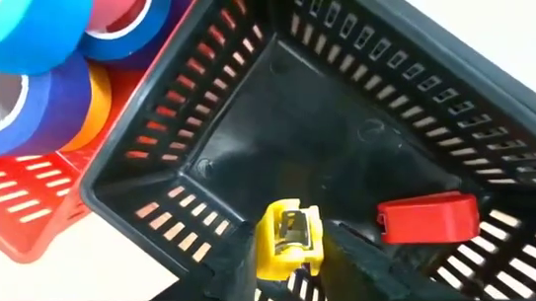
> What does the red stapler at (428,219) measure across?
Roughly 2.1 cm.
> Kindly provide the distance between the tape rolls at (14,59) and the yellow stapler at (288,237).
Roughly 11.0 cm.
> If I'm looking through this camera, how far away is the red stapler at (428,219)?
Roughly 13.3 cm.
